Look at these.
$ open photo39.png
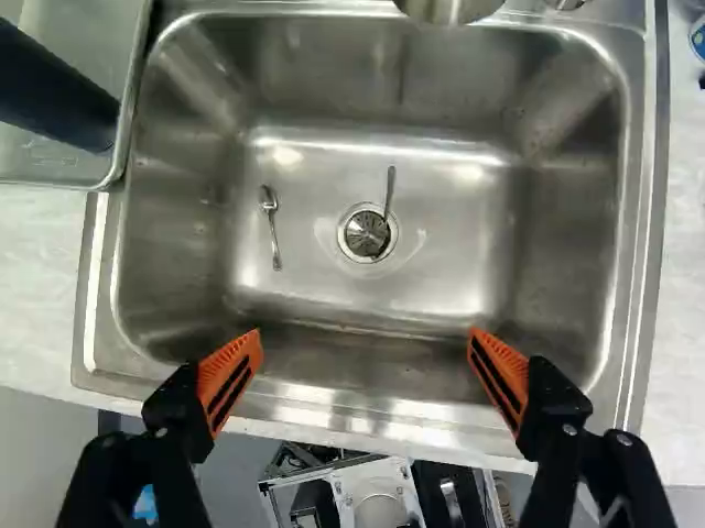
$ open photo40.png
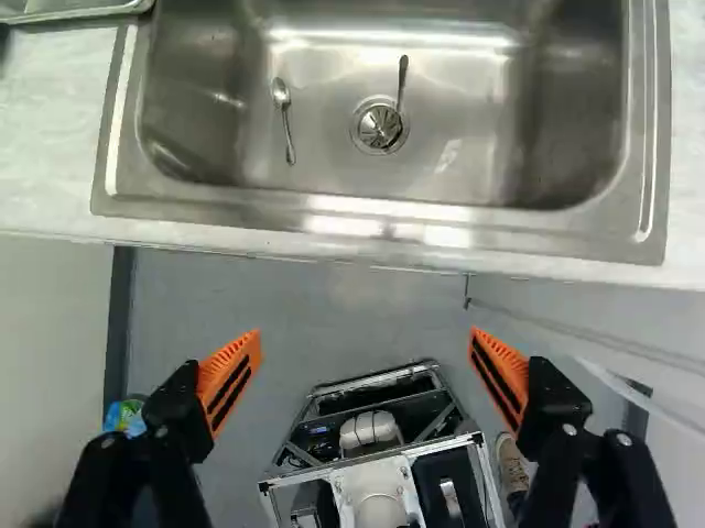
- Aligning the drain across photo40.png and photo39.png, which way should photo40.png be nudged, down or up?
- Down
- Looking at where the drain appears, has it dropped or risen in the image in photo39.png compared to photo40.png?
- Dropped
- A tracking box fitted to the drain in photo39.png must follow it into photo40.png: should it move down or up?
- Up
